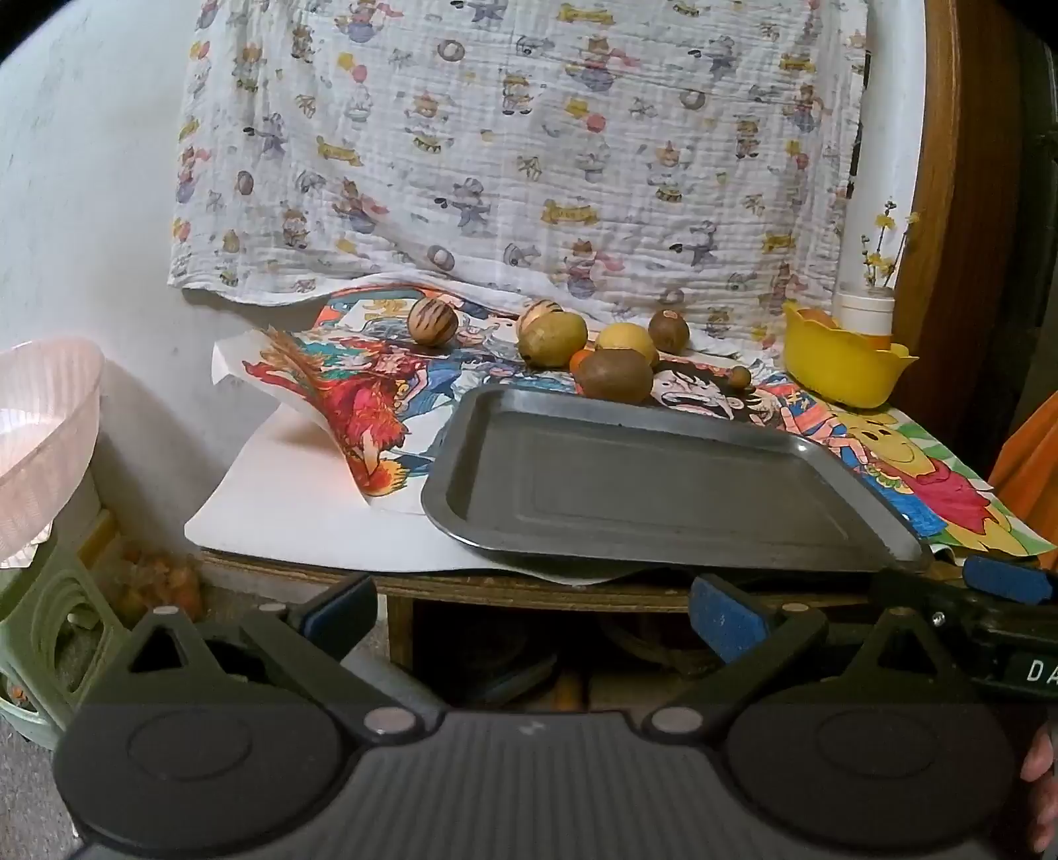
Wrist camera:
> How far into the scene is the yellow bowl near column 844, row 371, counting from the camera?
53.2 cm
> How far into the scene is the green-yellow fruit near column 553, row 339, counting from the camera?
45.3 cm
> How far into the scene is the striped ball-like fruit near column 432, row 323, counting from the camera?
45.4 cm
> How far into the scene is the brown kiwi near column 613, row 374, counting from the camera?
40.2 cm
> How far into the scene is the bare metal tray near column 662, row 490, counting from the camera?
30.0 cm
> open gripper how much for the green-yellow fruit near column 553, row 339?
6.7 cm
